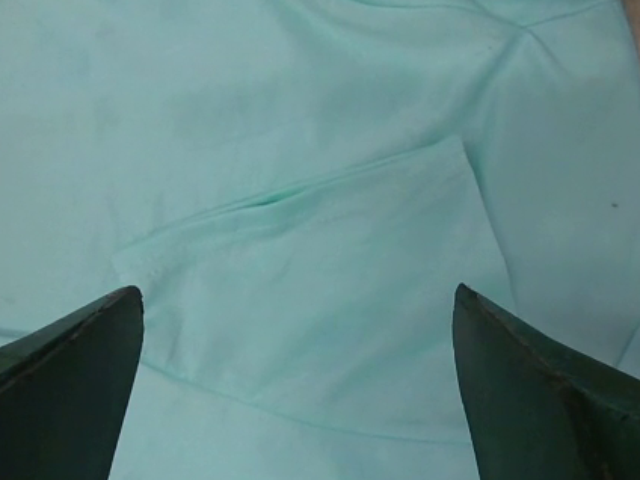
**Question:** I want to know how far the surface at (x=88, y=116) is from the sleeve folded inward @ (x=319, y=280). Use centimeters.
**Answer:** 12.9 centimeters

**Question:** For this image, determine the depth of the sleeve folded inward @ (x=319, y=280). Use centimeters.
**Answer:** 26.5 centimeters

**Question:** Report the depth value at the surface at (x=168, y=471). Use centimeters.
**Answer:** 27.0 centimeters

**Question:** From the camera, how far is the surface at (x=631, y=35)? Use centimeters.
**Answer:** 25.7 centimeters

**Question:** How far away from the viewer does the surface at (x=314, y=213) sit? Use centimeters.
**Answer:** 26.5 centimeters

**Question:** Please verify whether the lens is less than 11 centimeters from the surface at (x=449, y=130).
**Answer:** No

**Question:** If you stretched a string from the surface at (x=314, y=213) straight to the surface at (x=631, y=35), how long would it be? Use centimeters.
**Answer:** 15.9 centimeters

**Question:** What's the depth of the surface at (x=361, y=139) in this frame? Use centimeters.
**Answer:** 26.3 centimeters

